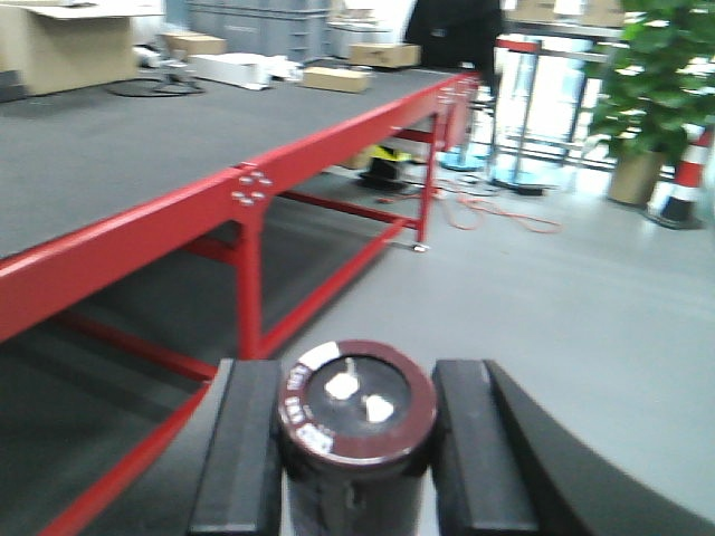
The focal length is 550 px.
Query: The pot at (634, 178) and the thing at (355, 408): which of them is farther from the lens?
Result: The pot.
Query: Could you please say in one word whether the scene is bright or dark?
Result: Bright
Query: Okay, and how long is the pot at (634, 178)?
Result: Approx. 1.0 feet.
Query: What's the camera depth reading for the bigger open carton at (67, 46)?
Result: Approx. 5.7 feet.
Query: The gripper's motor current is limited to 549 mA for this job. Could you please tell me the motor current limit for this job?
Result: 549 mA
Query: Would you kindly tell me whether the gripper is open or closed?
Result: Closed around a round object
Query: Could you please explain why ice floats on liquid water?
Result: Ice floats because it is less dense than liquid water.
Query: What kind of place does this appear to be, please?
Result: An indoor workshop or warehouse
